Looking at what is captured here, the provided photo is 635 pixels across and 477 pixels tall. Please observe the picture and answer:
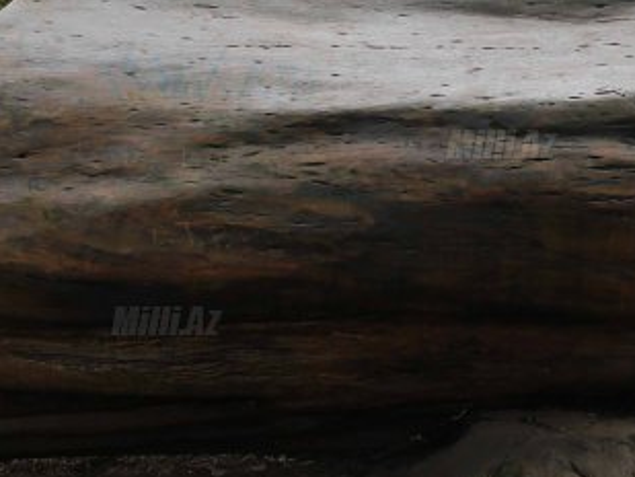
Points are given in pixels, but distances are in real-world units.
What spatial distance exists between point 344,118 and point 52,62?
0.97 m

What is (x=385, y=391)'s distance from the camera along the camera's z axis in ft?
10.5

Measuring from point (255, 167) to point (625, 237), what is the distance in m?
1.16

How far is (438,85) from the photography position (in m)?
2.93

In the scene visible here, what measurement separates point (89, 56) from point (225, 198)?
0.69 meters

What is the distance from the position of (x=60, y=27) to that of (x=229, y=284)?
108 cm

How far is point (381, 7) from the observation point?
3.34 meters

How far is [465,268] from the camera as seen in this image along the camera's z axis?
2883mm

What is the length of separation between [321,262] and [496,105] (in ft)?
2.38

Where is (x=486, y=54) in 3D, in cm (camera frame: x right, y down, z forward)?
(57, -62, 306)

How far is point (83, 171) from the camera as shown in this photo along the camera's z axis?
2.93 meters

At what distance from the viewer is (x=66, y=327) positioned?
305cm

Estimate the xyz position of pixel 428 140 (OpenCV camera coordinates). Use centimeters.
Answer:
(34, -30, 284)

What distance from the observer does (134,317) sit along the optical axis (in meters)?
3.03

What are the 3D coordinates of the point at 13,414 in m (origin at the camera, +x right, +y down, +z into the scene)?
(-1.01, 0.58, 3.23)

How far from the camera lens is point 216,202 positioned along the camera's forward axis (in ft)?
9.41

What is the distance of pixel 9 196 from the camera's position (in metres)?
2.93

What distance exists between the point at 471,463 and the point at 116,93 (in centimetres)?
174
